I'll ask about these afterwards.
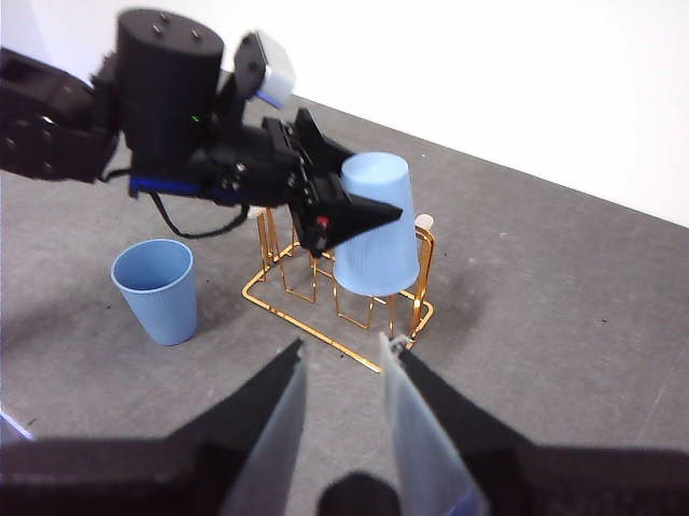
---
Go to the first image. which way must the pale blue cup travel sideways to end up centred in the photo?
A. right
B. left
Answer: A.
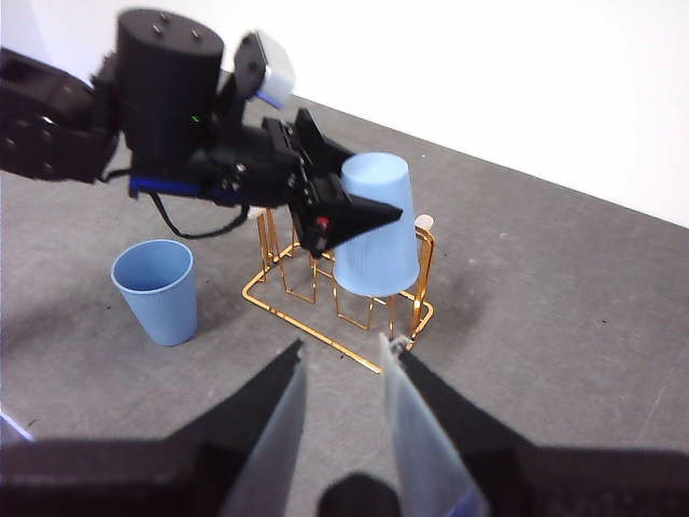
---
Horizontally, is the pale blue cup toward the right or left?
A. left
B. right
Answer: A.
